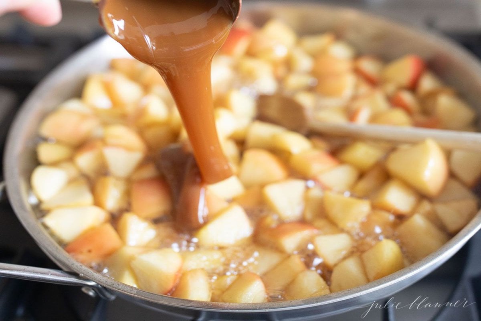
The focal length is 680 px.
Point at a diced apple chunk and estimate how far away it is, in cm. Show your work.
Location: (73, 221)
Endpoints: (46, 226), (108, 214)
Span in the image = sqrt((108 - 46)^2 + (226 - 214)^2) = 63 px
Actual span ≈ 3.3 cm
Depth = focal length * actual span / span in the image = 680 * 3.3 / 63 = 35.6 cm
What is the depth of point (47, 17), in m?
0.357
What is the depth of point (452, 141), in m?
0.356
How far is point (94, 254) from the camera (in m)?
0.340
